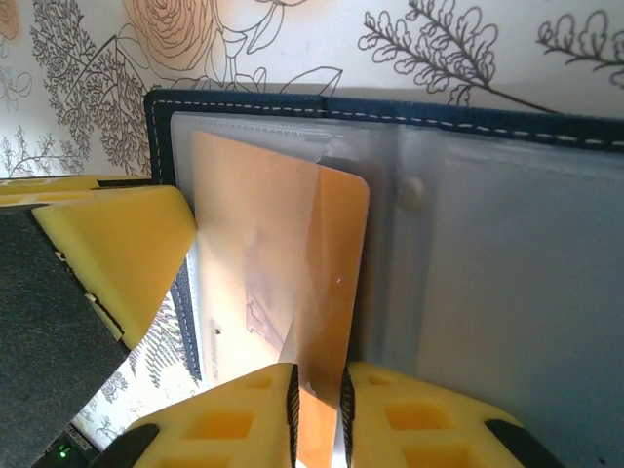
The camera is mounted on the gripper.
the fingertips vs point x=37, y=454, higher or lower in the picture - higher
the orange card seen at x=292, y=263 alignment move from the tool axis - 0.6cm to the left; 2.8cm up
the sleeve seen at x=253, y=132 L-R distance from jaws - 1.5cm to the left
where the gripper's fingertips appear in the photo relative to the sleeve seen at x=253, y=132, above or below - below
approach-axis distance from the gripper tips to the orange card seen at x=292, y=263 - 0.7cm
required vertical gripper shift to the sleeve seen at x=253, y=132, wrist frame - 5.6cm up
